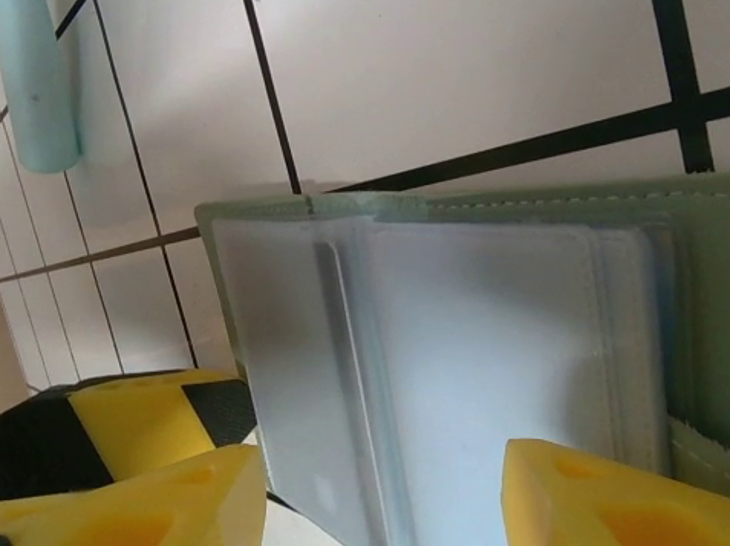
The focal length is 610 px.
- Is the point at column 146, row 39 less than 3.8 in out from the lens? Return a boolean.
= False
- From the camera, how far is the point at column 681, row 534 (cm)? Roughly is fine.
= 7
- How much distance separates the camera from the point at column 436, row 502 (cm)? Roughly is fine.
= 13
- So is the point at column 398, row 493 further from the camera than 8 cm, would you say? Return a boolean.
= True
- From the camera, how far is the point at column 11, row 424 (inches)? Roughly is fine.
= 8
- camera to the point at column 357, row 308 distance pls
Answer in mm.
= 138
